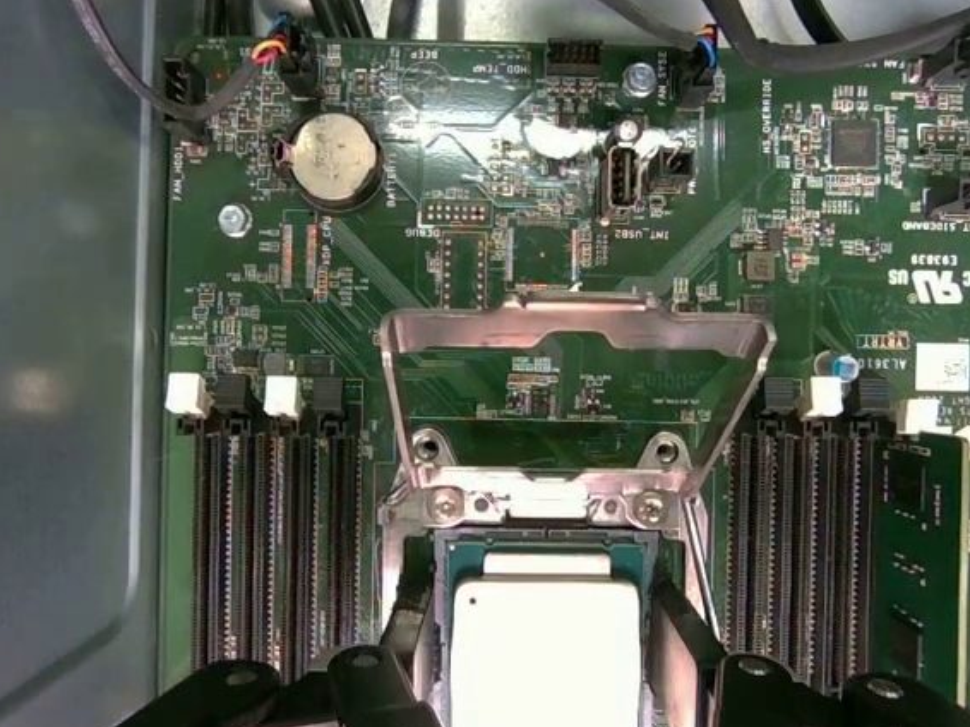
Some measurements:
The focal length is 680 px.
**Relative to the module, is steering to the left a move toward or away from it?**
Away from.

**To retreat from the module, should a gripper at the image's centre head left or right in the picture?**
Left.

**To tow the chip near <854, 138> closer to the centre of the photo, which side of it should the rope be tied to, right or left?**
Left.

